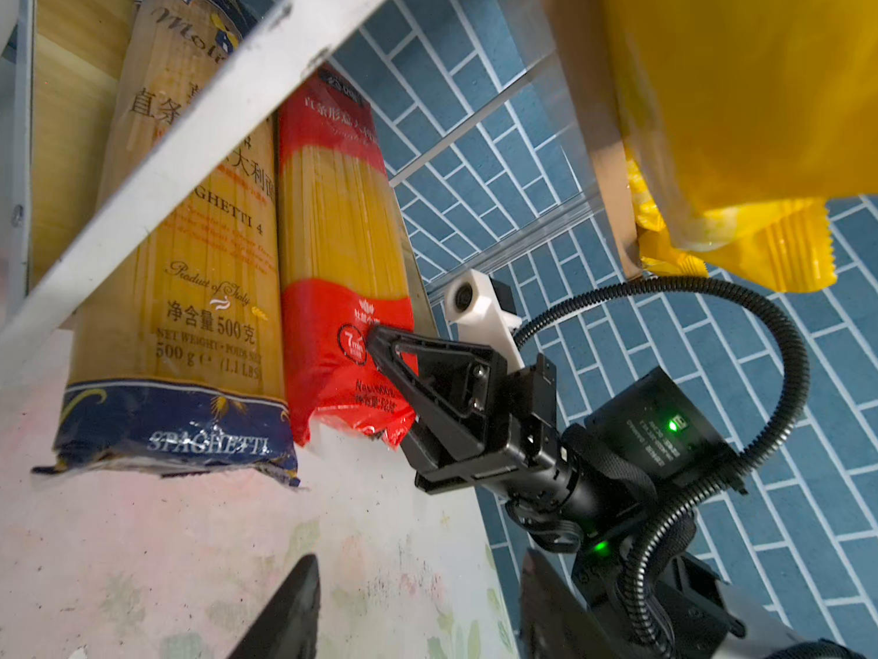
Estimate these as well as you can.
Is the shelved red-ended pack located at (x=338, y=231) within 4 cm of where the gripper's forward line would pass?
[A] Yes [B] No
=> [B]
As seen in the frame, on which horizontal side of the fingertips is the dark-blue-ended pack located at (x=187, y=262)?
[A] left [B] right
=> [A]
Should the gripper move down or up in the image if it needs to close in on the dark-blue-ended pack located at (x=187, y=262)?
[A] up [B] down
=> [A]
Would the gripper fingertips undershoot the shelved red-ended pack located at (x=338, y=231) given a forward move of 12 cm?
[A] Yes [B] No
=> [A]
